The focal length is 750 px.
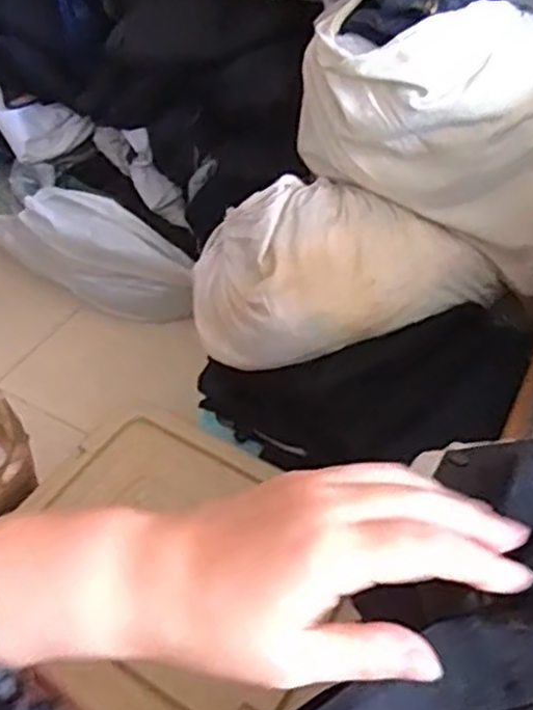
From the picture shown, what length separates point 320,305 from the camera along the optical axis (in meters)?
0.801

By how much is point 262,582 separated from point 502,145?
64.6 cm

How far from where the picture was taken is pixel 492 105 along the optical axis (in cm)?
77.0

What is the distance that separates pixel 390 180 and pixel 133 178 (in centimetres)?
74.8

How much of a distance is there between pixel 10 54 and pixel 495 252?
3.186 feet

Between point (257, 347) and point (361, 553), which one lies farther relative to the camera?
point (257, 347)

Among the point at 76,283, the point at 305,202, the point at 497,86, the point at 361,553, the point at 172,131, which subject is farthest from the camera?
the point at 76,283

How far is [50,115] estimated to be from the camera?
1.425m

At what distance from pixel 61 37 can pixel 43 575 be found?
1.200 meters

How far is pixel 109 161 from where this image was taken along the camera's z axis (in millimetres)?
1519

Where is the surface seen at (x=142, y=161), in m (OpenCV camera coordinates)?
(-0.243, -0.382, 1.433)

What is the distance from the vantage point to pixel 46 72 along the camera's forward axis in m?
1.327

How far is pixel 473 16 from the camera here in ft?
2.474

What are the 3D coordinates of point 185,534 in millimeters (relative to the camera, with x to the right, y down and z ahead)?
(-35, 76, 327)

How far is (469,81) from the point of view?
754mm

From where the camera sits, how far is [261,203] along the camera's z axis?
86.3 cm

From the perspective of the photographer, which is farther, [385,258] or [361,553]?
[385,258]

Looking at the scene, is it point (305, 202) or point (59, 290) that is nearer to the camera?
point (305, 202)

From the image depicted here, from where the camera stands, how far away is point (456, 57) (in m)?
0.749

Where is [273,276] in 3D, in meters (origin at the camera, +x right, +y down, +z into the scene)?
(0.008, -0.088, 0.821)

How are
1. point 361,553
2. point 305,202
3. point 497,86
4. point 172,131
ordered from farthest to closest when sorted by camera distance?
point 172,131, point 305,202, point 497,86, point 361,553

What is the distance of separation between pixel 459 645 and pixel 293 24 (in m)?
1.024

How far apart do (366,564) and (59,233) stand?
117.3 cm
